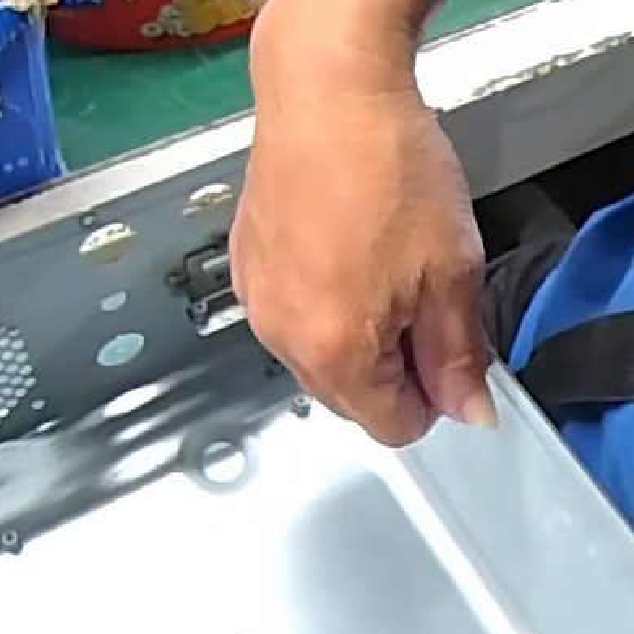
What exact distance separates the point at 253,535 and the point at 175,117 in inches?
9.52

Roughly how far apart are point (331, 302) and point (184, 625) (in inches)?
6.27

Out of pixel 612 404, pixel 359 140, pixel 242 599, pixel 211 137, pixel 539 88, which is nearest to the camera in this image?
pixel 359 140

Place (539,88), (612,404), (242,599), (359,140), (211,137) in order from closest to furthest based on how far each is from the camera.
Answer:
(359,140) < (612,404) < (242,599) < (211,137) < (539,88)

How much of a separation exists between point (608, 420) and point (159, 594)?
16.8cm

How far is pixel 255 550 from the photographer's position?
1.227 feet

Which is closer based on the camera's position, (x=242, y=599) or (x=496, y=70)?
(x=242, y=599)

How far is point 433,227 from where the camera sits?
0.256 metres

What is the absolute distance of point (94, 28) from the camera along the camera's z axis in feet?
1.745

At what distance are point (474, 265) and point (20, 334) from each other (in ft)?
0.568

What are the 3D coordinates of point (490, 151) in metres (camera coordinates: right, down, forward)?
(0.100, -0.096, 0.582)

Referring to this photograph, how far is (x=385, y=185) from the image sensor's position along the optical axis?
0.252 meters

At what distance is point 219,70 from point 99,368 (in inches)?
8.61

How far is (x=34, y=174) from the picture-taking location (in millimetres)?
465

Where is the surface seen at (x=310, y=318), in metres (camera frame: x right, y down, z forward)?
(-0.002, 0.000, 0.262)

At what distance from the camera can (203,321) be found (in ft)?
1.237

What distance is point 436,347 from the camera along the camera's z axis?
0.906 ft

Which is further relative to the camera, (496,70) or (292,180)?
(496,70)

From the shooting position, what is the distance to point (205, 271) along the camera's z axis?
0.379m

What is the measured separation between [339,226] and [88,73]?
33.0 centimetres

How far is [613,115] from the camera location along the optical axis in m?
0.633

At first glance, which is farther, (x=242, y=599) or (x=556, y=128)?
(x=556, y=128)

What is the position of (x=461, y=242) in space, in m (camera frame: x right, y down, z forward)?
(0.037, -0.019, 0.260)
